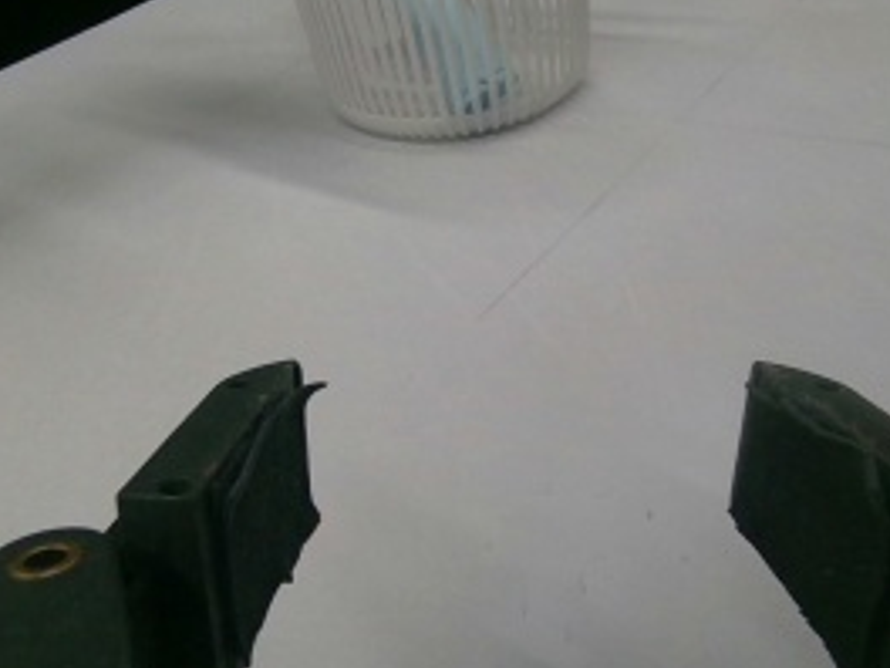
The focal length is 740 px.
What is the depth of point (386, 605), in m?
0.16
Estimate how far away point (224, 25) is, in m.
0.50
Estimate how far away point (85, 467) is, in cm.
20.4
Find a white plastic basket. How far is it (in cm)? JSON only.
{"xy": [446, 65], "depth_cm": 28.0}
